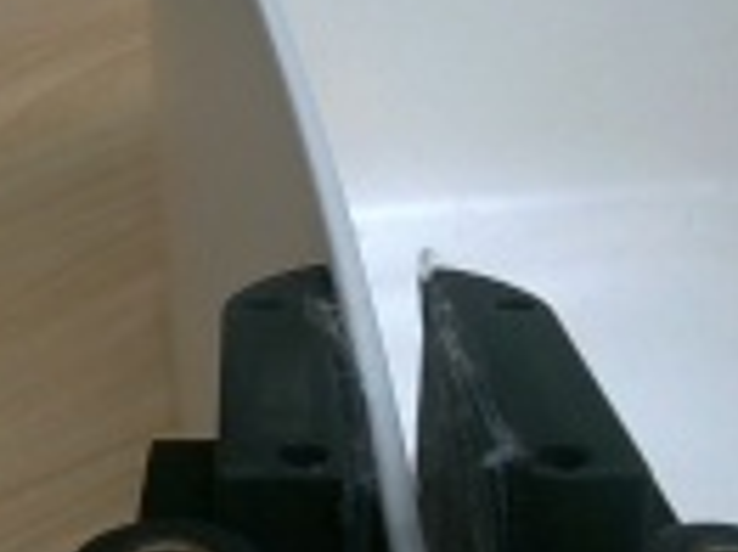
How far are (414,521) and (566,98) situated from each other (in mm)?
240

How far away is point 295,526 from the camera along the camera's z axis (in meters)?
0.076

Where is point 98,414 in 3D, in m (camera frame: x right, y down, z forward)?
(-0.062, 0.031, 0.273)

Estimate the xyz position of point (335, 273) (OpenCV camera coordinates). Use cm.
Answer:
(-0.3, 0.0, 9.8)

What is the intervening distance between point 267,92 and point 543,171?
0.199m

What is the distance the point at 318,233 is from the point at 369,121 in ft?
0.672

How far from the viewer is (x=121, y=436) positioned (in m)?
0.268

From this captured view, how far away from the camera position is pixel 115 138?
350 mm

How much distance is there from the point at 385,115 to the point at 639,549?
23.6 cm

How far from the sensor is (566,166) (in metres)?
0.317

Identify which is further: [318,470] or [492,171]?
[492,171]

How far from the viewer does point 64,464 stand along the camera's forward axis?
261 mm

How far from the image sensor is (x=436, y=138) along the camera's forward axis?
1.013ft

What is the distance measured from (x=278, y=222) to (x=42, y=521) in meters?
0.149

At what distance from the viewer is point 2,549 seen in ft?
0.801

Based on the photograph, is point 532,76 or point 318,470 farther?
point 532,76

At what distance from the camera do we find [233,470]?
76mm

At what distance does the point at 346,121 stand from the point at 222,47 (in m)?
0.151

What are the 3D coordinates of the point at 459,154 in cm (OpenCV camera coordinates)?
(2.2, -3.0, 31.2)

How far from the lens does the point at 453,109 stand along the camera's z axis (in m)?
0.306
